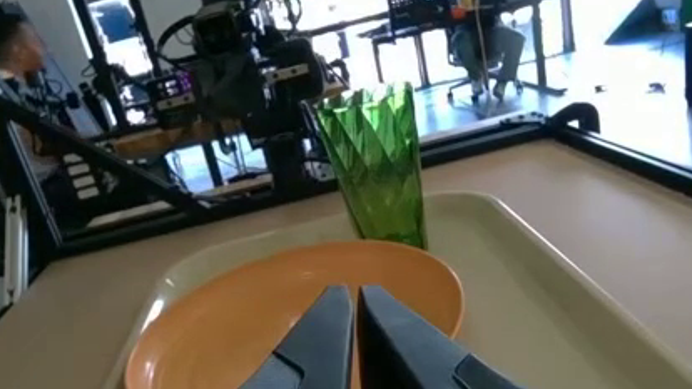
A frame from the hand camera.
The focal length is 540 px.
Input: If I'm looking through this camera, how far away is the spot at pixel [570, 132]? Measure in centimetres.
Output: 79.1
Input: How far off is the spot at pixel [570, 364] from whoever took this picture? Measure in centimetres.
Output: 34.5
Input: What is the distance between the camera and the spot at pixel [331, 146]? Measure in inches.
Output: 19.6
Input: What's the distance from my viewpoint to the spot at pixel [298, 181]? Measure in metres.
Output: 0.809
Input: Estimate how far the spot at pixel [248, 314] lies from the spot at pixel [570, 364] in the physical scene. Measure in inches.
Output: 10.4
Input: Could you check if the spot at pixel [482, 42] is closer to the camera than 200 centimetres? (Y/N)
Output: N
